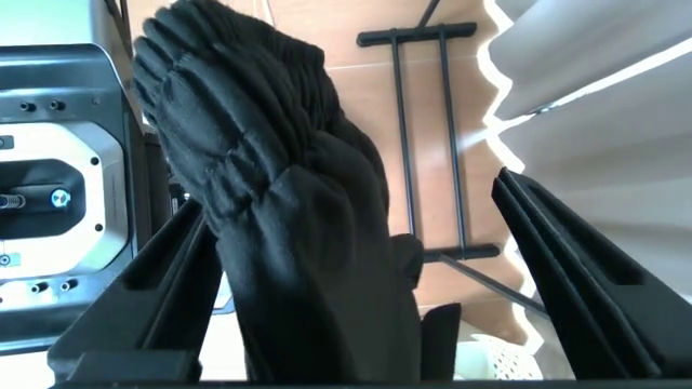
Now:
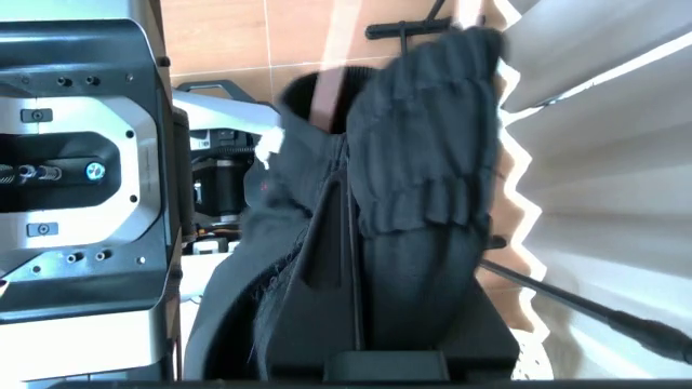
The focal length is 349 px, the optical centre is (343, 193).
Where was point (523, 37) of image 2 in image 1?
[513, 44]
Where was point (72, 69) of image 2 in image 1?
[36, 94]
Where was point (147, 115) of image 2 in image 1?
[114, 140]
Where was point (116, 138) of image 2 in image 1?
[80, 165]
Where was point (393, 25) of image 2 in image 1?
[384, 32]
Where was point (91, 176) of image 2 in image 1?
[56, 203]
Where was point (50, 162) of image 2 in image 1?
[12, 190]
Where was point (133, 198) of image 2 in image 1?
[98, 226]
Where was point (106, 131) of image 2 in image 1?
[70, 158]
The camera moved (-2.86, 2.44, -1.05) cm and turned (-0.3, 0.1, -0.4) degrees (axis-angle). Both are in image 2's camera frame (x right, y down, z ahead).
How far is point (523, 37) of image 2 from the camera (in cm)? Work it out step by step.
Match in image 1: (513, 44)
Lens distortion: small
Without the rotation = (513, 44) rotated by (0.3, -0.1, 0.4) degrees = (514, 43)
Shift in x = 514 - 523 = -9 px, too small to triangulate
Estimated depth ≈ 105.5 cm
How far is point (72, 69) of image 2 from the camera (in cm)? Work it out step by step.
Match in image 1: (36, 94)
Lens distortion: small
Without the rotation = (36, 94) rotated by (0.3, -0.1, 0.4) degrees = (35, 90)
Shift in x = 35 - 72 = -37 px
Pixels from centre = 35 - 343 = -308 px
Depth = (focal length × move right - pixels from centre × move ahead) / shift = (349 × (-2.86) - (-308) × (-1.05)) / (-37) = (-998.14 - 323.4) / (-37) = -1321.54 / (-37) = 35.7 cm
